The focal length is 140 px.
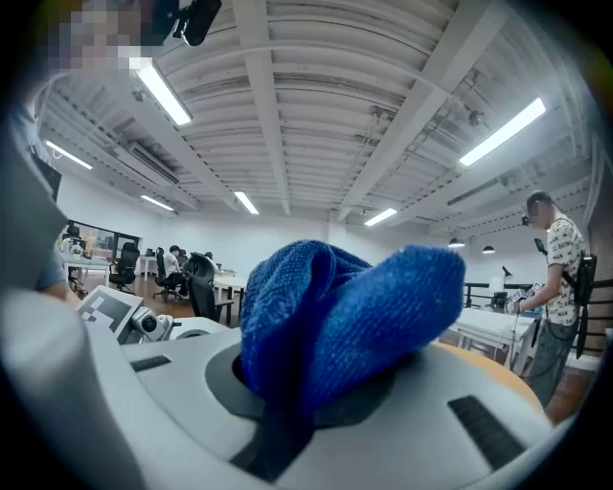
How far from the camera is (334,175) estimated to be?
2559 millimetres

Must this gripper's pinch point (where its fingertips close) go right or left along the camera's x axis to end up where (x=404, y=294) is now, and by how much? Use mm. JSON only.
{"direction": "right", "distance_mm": 56}

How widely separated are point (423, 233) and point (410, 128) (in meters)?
3.71

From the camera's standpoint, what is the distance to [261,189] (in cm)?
334.9

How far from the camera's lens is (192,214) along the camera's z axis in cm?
363.0

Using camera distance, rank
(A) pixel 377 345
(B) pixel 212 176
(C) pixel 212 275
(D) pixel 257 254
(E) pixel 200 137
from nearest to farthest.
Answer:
(A) pixel 377 345 → (C) pixel 212 275 → (E) pixel 200 137 → (B) pixel 212 176 → (D) pixel 257 254

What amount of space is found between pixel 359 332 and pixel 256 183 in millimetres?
3514

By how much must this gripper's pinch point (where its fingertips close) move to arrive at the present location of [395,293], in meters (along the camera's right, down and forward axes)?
(0.052, -0.028, -0.042)

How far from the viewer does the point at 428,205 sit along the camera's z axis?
8.188ft

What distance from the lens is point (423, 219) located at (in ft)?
11.09

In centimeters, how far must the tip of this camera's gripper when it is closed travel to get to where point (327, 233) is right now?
377.9

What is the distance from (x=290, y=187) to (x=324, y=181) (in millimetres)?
769

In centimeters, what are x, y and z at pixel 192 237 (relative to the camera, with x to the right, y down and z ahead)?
(-326.2, -17.0, 356.6)

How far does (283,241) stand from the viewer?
375.9cm

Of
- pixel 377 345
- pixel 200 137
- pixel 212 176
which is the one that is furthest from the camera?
pixel 212 176

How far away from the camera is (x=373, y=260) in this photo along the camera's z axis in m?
3.73

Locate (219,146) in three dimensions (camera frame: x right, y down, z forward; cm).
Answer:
(-141.4, -159.7, 191.1)

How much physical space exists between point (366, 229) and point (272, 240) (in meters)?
2.57

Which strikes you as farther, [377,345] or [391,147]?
[391,147]

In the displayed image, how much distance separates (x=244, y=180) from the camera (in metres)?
2.94

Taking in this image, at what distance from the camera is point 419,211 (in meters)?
2.80

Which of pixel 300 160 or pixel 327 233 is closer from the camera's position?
pixel 300 160

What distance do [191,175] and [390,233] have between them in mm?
5311

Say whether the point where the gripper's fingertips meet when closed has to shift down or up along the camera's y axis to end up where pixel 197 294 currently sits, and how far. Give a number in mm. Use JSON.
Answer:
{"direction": "down", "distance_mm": 256}

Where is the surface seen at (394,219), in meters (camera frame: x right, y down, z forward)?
(2.474, -0.675, 3.656)

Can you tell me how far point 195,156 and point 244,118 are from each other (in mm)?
1351

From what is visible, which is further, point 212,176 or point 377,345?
point 212,176
